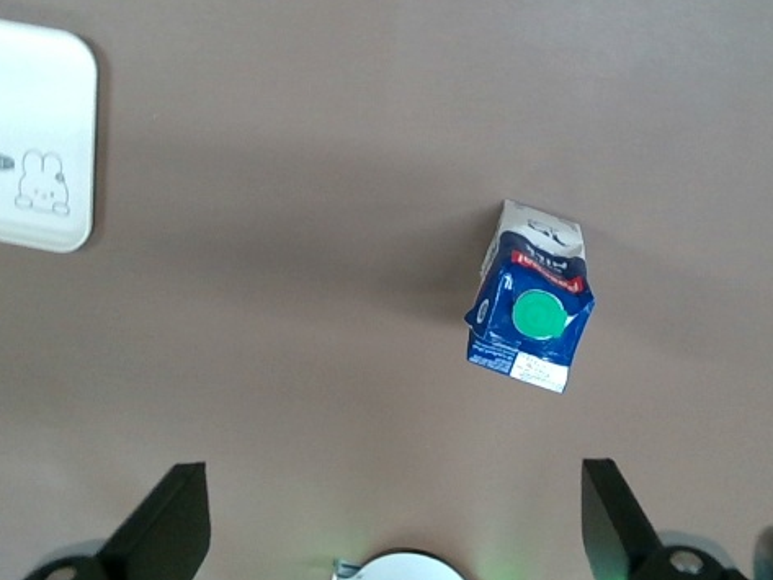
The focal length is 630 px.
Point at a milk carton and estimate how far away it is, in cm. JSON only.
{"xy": [533, 307], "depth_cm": 42.1}
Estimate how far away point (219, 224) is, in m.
0.64
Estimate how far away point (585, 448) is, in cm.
66.5
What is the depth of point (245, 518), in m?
0.73
